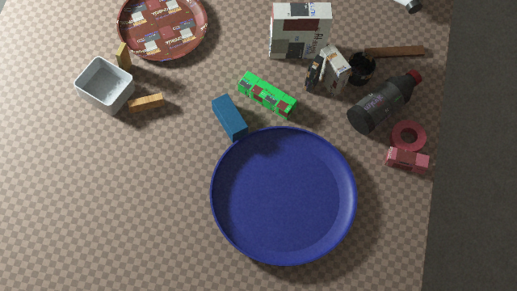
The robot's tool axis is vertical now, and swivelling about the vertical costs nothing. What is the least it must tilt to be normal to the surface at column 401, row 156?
1 degree
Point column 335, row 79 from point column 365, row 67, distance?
10.4cm
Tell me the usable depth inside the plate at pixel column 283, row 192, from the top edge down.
1.9cm
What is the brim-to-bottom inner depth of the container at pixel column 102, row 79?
3.9cm
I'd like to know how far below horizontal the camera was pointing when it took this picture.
66 degrees
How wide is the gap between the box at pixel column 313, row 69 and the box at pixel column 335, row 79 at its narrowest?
0.6cm
